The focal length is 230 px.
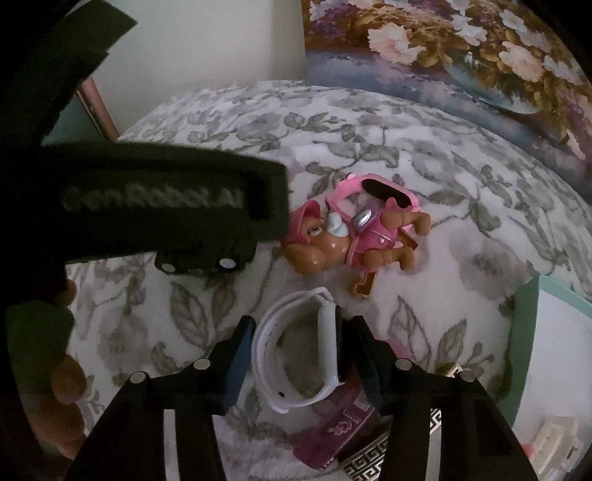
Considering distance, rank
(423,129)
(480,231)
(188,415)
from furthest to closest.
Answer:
(423,129), (480,231), (188,415)

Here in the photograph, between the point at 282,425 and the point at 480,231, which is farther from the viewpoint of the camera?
the point at 480,231

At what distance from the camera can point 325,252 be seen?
117 mm

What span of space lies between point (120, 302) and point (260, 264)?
0.136m

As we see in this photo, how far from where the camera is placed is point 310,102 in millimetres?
272

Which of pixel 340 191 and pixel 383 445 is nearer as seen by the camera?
pixel 383 445

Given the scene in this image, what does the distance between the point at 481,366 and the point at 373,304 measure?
0.282 feet

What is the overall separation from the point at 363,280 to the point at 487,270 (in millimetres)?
98

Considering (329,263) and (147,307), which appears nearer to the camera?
(329,263)

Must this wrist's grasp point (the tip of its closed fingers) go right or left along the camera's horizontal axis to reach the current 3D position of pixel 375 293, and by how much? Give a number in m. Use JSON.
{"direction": "right", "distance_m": 0.044}

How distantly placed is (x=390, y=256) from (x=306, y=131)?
189 mm

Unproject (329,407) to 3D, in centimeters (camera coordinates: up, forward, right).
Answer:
(-7.9, 10.3, 1.6)

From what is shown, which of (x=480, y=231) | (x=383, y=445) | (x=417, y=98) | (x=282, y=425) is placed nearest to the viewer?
(x=383, y=445)

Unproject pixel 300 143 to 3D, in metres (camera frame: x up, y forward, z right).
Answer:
(0.123, 0.215, 0.001)

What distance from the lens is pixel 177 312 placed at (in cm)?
14.2

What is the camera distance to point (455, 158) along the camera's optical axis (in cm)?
18.1

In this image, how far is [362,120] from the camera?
0.750ft

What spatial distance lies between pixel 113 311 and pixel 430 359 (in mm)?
246

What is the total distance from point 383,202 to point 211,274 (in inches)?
5.45

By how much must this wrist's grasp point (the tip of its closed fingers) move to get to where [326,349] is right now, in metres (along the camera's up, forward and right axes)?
(0.000, -0.040, 0.010)

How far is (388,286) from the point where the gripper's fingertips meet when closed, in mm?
57

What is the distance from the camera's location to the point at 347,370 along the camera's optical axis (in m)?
0.100

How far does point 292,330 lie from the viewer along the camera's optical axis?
12.7 cm

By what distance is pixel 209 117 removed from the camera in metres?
0.304

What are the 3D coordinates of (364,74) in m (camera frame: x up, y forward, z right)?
(0.296, 0.262, 0.103)

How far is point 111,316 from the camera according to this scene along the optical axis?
147mm

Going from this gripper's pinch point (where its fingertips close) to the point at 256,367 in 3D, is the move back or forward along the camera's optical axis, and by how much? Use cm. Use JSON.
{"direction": "back", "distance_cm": 1.9}
